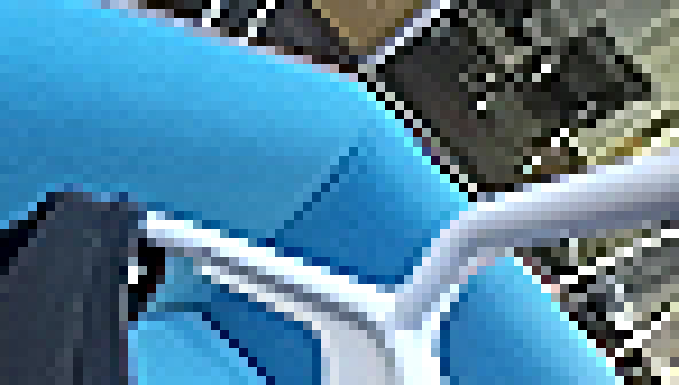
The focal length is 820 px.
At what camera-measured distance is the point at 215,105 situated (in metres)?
0.722

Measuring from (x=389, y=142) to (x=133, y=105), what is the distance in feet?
1.390

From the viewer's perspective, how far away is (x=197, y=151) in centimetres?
72.7

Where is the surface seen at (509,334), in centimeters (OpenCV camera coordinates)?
(19.7, 16.8, 100.0)

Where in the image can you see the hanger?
(564,197)

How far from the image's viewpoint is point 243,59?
759 mm

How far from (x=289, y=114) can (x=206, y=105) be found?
0.137m

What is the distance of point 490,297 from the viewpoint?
996 millimetres

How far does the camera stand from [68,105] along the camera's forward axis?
575mm

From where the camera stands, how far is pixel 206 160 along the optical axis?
75.0 cm

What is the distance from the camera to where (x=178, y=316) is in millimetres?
975

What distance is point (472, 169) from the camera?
3.881 m

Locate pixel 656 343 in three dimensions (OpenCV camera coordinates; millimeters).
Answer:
(1292, 625, 3562)
